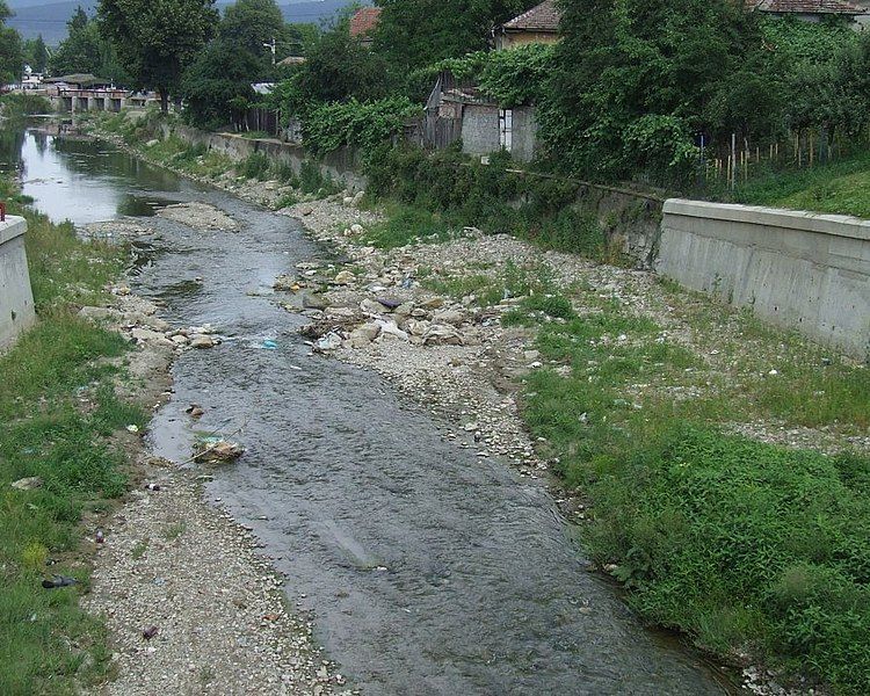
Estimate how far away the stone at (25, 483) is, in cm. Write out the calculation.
Opposite edges: (11, 486), (40, 481)
True size: about 33.6 cm
Apparent size = sqrt((40 - 11)^2 + (486 - 481)^2) = 29 px
Focal length: about 930 px
Distance from the camera = focal length * true size / apparent size = 930 * 33.6 / 29 = 1077.5 cm
